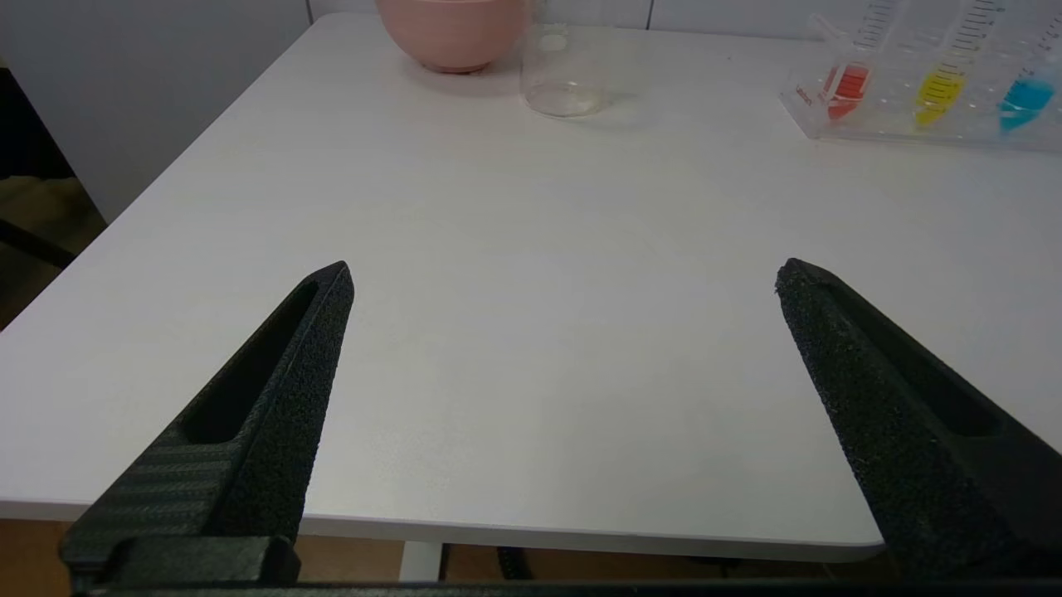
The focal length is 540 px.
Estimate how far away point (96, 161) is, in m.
0.804
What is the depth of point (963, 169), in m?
0.414
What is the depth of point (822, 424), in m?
0.244
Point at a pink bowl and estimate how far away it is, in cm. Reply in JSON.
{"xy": [455, 34], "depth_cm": 46.0}
